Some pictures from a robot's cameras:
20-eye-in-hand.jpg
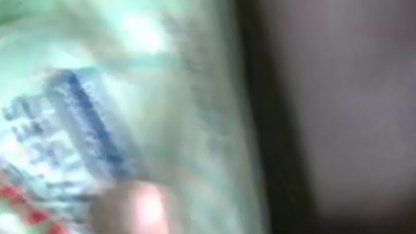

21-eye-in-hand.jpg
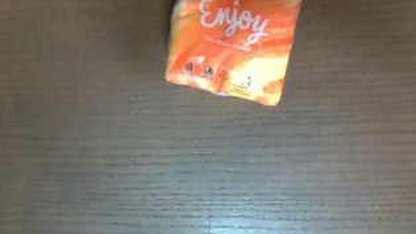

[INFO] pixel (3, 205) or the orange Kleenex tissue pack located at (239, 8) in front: The orange Kleenex tissue pack located at (239, 8)
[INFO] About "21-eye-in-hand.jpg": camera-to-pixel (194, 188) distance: 22.2 cm
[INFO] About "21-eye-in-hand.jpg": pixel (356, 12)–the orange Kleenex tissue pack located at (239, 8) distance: 6.6 cm
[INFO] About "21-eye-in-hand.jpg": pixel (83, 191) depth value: 22.4 cm
